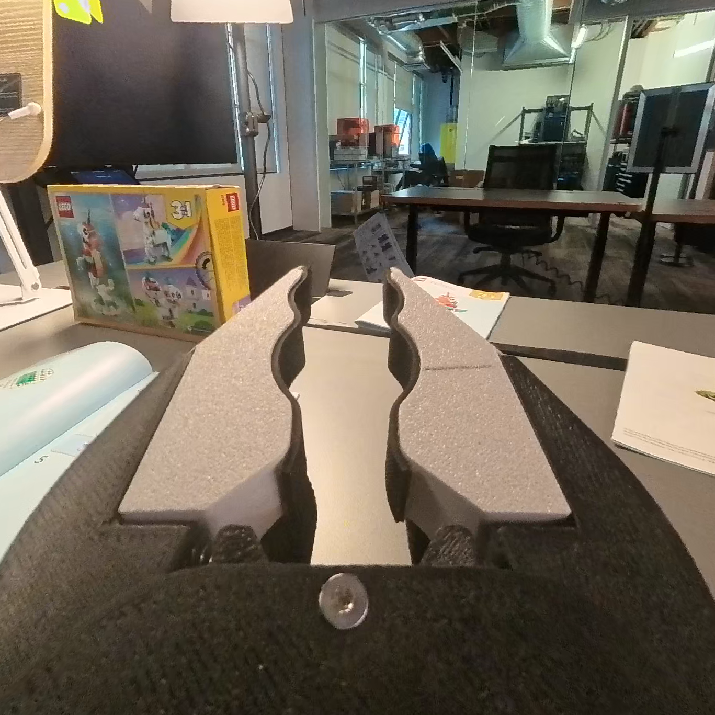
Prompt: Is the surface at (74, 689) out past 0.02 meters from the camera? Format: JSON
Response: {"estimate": true}

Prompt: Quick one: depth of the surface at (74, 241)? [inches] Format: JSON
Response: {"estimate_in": 15.6}

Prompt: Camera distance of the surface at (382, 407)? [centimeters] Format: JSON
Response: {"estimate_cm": 29.9}

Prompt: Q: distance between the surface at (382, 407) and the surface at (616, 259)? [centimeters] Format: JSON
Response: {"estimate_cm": 441.5}

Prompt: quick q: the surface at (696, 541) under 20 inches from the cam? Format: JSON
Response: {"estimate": true}

